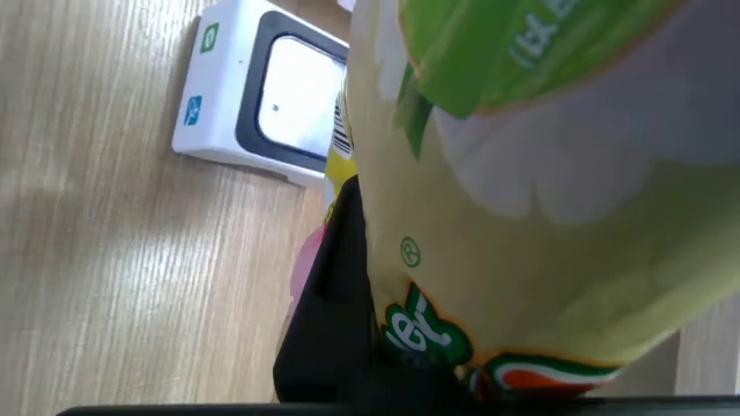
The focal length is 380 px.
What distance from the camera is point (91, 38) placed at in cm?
18.7

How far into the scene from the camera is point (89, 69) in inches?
7.38

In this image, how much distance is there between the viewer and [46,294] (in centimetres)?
18.7

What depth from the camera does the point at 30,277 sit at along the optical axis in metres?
0.182

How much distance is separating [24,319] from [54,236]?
43 mm

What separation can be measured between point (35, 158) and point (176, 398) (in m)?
0.161

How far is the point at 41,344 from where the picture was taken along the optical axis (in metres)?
0.188

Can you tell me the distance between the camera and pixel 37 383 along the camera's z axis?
0.190 m

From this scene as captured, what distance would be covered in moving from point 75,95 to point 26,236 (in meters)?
0.073

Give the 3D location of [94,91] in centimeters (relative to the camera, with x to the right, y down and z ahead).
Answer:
(-14.1, -5.8, 19.0)

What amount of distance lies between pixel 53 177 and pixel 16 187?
0.014 metres

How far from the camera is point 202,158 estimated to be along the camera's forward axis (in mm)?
231

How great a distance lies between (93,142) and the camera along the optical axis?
193 mm

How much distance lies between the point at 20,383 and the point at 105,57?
17.0 cm

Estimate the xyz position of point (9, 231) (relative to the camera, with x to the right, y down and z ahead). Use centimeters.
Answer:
(-17.0, 1.3, 17.4)

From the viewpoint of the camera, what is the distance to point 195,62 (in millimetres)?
212

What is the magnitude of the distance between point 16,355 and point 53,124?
0.378 ft

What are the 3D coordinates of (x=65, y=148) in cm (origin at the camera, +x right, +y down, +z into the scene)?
(-15.2, -2.8, 18.5)
